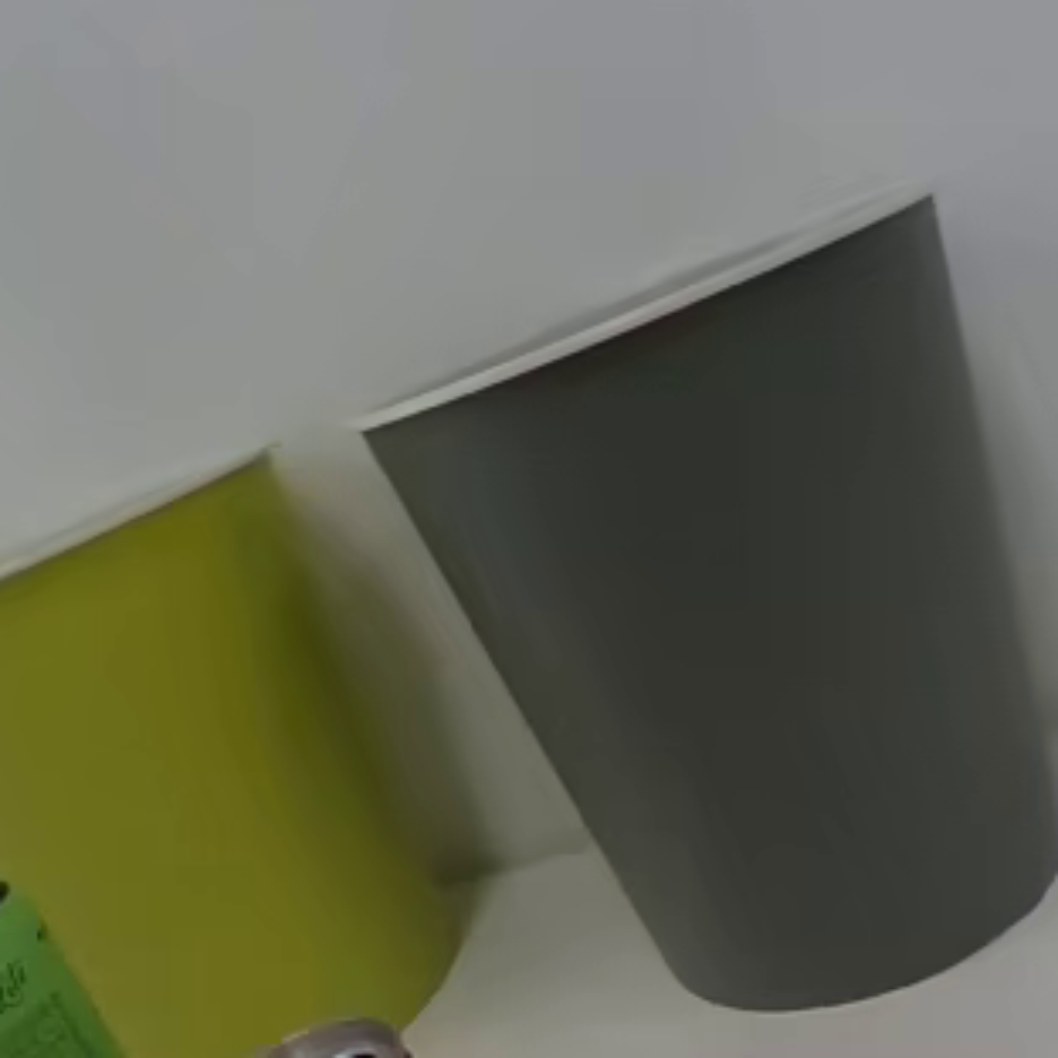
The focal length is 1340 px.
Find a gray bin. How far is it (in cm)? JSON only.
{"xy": [761, 601], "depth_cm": 38.5}
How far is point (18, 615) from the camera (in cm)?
43.9
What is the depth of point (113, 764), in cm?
46.2
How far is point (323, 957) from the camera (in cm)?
51.7
